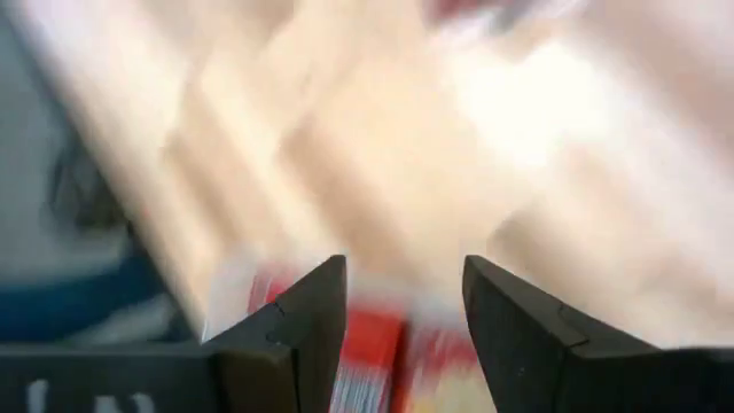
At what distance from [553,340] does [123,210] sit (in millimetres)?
351

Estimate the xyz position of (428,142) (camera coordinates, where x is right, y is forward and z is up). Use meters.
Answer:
(0.039, 0.247, 0.044)

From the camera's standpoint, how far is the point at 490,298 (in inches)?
3.36

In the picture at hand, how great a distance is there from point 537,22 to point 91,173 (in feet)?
1.193

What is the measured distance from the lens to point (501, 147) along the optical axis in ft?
0.765

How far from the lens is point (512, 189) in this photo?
9.06 inches

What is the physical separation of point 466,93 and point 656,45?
0.108 m

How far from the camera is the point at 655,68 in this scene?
0.689 ft

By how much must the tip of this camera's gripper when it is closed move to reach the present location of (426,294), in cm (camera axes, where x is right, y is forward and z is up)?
(2.7, 13.3, -3.8)

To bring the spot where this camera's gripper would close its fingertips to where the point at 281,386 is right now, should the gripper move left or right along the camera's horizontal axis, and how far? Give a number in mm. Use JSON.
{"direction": "left", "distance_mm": 23}

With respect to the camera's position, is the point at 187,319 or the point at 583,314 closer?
the point at 583,314

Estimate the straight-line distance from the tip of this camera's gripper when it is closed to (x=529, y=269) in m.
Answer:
0.146

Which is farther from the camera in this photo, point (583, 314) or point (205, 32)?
point (205, 32)

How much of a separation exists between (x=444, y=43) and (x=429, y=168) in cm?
8.4

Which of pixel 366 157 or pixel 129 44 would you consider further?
pixel 129 44

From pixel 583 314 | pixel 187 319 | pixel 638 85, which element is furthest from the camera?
pixel 187 319

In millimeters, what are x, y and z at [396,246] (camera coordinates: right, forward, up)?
(18, 250, -25)

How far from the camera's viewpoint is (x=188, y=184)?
12.12 inches

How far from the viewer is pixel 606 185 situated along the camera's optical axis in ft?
0.705

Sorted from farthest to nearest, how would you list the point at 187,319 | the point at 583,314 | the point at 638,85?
the point at 187,319, the point at 638,85, the point at 583,314

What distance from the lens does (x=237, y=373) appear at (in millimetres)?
39

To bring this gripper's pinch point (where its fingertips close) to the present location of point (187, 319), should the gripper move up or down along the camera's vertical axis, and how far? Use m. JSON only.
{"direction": "down", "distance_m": 0.071}

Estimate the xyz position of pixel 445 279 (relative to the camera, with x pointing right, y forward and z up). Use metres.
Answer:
(0.049, 0.239, -0.046)

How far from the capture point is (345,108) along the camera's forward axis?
0.266 m

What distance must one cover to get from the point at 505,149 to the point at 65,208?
0.330 m

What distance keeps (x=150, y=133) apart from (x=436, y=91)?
25.0 centimetres

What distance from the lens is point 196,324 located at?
296 millimetres
